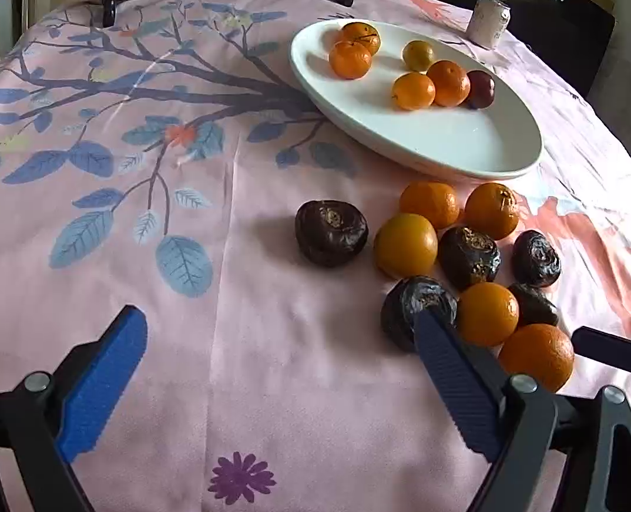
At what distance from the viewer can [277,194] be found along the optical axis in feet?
0.726

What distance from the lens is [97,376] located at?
7.7 cm

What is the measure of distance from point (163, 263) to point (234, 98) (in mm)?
163

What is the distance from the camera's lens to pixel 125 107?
0.804 ft

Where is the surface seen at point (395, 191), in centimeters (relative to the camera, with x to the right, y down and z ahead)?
(5.6, -4.4, 24.2)

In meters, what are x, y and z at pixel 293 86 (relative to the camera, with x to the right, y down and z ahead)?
(-0.018, -0.150, 0.295)

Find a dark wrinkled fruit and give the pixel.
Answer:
(415, 309)

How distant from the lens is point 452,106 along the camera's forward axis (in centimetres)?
31.2

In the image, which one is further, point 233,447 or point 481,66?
point 481,66

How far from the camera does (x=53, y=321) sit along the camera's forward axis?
0.144m

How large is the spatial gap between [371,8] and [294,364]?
566mm

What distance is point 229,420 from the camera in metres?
0.144

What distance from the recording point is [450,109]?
319 mm

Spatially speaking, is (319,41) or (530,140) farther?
(319,41)

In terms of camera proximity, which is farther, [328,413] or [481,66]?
[481,66]

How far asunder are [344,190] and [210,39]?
9.90 inches

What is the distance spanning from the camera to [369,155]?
0.849 feet

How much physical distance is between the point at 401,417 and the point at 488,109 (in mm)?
323
